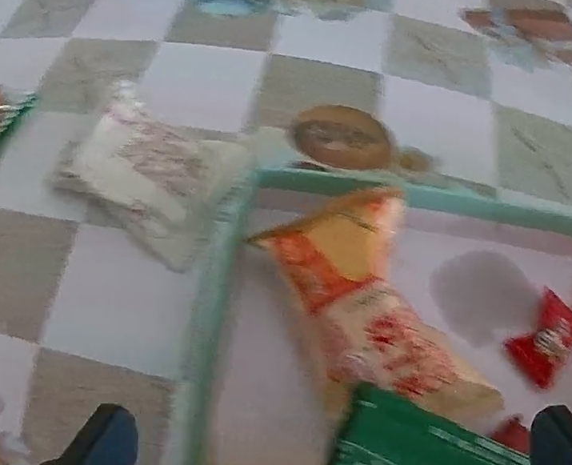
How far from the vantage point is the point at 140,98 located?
10.16 inches

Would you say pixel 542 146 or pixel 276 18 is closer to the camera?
pixel 542 146

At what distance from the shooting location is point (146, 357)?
0.650 ft

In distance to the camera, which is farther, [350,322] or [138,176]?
[138,176]

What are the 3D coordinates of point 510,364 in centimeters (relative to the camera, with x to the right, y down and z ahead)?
(9.9, 5.8, 19.6)

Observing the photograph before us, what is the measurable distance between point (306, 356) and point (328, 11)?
8.57 inches

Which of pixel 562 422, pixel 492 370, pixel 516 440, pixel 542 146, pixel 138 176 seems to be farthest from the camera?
pixel 542 146

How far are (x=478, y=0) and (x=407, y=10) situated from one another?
6.0cm

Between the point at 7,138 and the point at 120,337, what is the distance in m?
0.141

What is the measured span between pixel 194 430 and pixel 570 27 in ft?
1.187

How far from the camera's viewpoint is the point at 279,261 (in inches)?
7.37

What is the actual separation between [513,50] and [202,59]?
20.1 cm

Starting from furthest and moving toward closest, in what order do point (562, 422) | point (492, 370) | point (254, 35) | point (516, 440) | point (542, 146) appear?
point (254, 35) > point (542, 146) > point (492, 370) > point (516, 440) > point (562, 422)

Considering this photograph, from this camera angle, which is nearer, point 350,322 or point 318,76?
point 350,322

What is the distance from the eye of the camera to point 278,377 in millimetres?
193

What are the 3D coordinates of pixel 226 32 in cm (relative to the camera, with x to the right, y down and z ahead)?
(-3.8, -12.3, 28.3)

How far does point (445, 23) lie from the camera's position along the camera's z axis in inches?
11.64

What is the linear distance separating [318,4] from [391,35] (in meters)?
0.053

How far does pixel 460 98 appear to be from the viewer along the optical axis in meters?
0.266

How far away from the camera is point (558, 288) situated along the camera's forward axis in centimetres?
21.2

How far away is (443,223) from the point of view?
0.216 m

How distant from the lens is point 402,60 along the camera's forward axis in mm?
276

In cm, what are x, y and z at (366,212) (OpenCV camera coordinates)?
(3.1, -0.8, 18.5)
